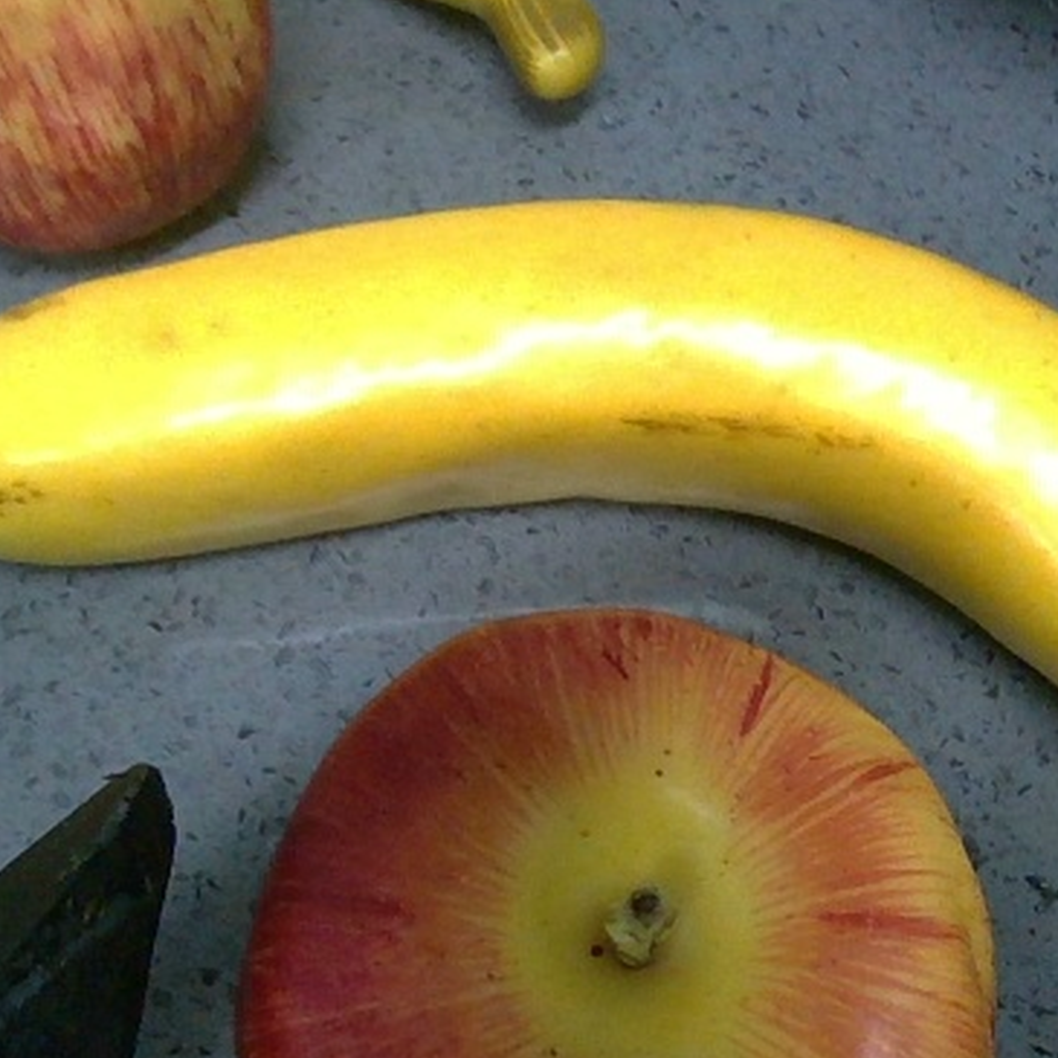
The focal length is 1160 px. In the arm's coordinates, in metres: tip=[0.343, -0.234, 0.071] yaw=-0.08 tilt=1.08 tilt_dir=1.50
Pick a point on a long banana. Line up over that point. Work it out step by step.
Long banana: pixel (592, 384)
Where the gripper would land: (630, 785)
Error right in the picture ≈ -0.002 m
Error up in the picture ≈ 0.059 m
Picture right, in the arm's axes = (cos(yaw), sin(yaw)) = (cos(-0.08), sin(-0.08)) = (0.997, -0.080)
Picture up, in the arm's axes = (-sin(yaw), cos(yaw)) = (0.080, 0.997)
Move = error right * picture right + error up * picture up = -0.002 * (0.997, -0.080) + 0.059 * (0.080, 0.997) = (0.003, 0.059) m
New position = tip + move = (0.343, -0.234) + (0.003, 0.059) = (0.346, -0.175) m
Length of the move = sqrt(0.003^2 + 0.059^2) = 0.059 m
Lined up to begin with (within 0.02 m)? 0.059 >= 0.02, so no
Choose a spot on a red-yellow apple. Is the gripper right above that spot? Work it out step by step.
Red-yellow apple: pixel (615, 929)
Where the gripper would land: (630, 785)
Error right in the picture ≈ -0.002 m
Error up in the picture ≈ -0.013 m
Picture right, in the arm's axes = (cos(yaw), sin(yaw)) = (cos(-0.08), sin(-0.08)) = (0.997, -0.080)
Picture up, in the arm's axes = (-sin(yaw), cos(yaw)) = (0.080, 0.997)
Move = error right * picture right + error up * picture up = -0.002 * (0.997, -0.080) + (-0.013) * (0.080, 0.997) = (-0.003, -0.013) m
New position = tip + move = (0.343, -0.234) + (-0.003, -0.013) = (0.340, -0.247) m
Length of the move = sqrt((-0.003)^2 + (-0.013)^2) = 0.013 m
Lined up (within 0.02 m)? 0.013 < 0.02, so yes
